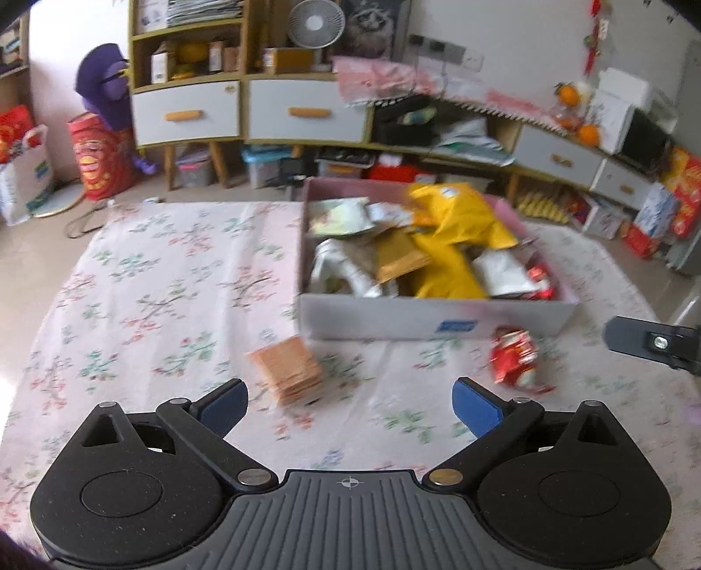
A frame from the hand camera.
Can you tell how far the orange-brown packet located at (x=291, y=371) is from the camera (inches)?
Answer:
Approx. 8.1 inches
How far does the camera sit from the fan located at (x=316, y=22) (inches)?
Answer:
Approx. 28.4 inches
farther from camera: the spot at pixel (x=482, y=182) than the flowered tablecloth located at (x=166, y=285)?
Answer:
Yep
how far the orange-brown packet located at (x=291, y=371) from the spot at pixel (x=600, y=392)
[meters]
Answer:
Approx. 0.278 meters
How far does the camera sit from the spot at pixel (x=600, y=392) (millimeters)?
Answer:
Approx. 234 millimeters
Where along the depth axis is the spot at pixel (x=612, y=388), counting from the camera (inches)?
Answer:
Approx. 9.4 inches
